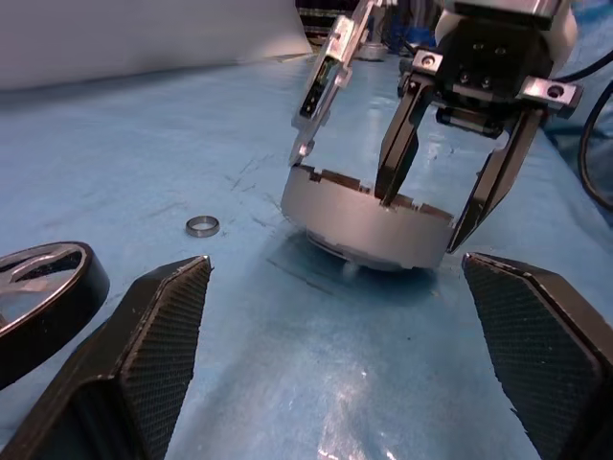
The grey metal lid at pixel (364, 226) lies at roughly 17.5 cm from the camera.
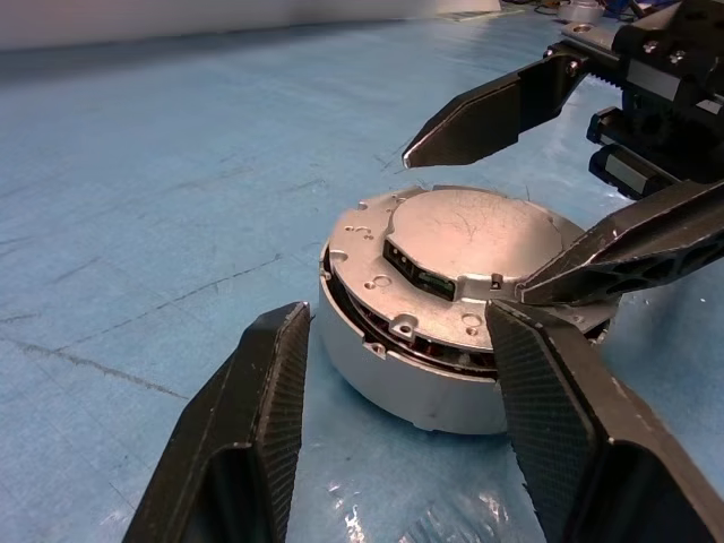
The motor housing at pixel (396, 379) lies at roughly 12.0 cm from the camera.
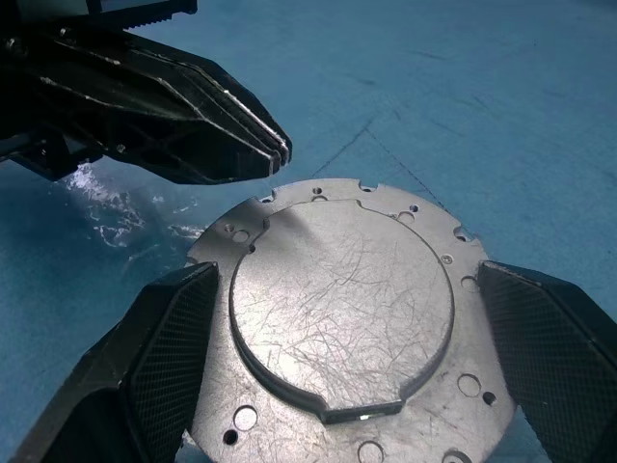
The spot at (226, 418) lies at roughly 7.7 cm from the camera.
